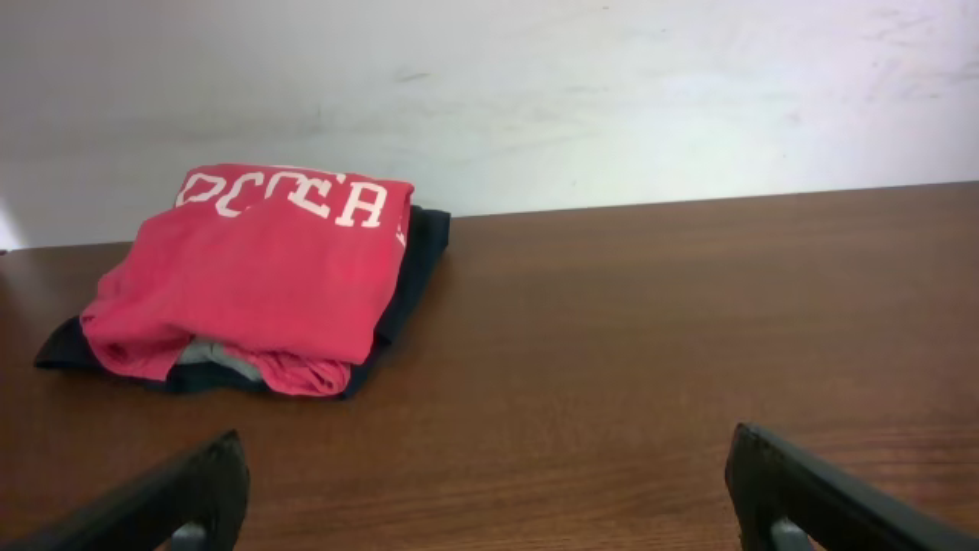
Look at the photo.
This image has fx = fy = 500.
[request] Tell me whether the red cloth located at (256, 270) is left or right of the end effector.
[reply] The lateral correction needed for the red cloth located at (256, 270) is to the left.
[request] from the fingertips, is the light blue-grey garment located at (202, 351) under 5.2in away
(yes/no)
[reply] No
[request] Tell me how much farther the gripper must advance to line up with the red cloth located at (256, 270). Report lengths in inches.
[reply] The red cloth located at (256, 270) lies ahead of the gripper tips, along the gripper axis, by 9.6in.
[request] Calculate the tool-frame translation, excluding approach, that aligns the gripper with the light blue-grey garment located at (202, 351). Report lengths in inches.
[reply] To center the light blue-grey garment located at (202, 351) on the tool axis, the gripper moves 7.8in to the left and 4.9in down.
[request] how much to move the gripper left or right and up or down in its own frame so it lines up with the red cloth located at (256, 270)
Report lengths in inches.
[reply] Aligning the claw with the red cloth located at (256, 270) in gripper coordinates takes 6.5in to the left and 3.1in down.
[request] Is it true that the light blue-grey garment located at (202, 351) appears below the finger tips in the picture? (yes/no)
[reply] No.
